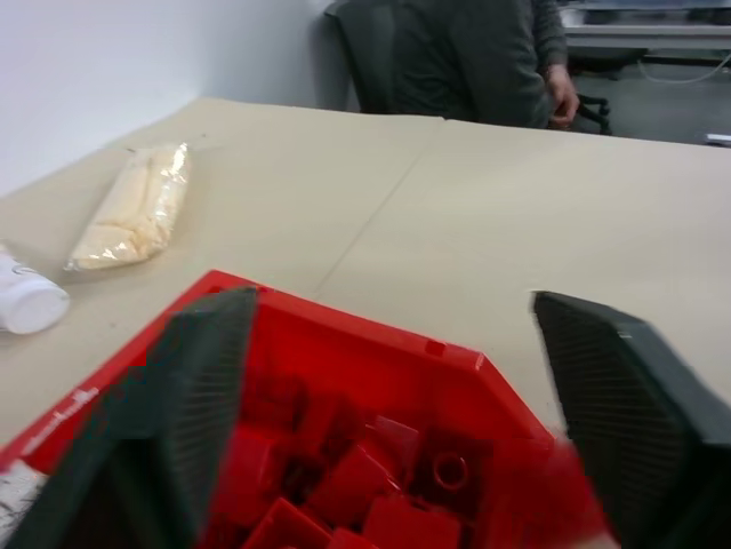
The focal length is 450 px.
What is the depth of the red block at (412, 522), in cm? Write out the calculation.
Physical size ≈ 3.2 cm
Edges: (366, 522), (457, 522)
Apparent size = 457 − 366 = 91 px
Depth = focal length × physical size ÷ apparent size = 450 × 3.2 ÷ 91 = 15.8 cm
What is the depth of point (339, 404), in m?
0.20
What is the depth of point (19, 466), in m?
0.15
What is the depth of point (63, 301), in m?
0.33
